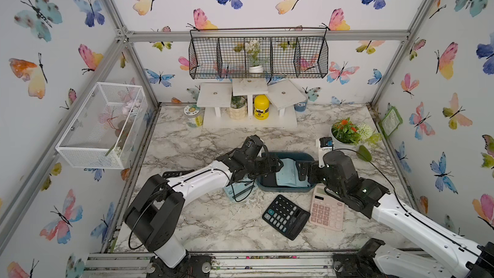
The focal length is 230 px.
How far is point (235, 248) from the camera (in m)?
0.80
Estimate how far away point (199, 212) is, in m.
0.88
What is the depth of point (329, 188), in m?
0.65
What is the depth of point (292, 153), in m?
1.05
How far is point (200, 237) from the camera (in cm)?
81.8
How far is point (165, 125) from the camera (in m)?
1.15
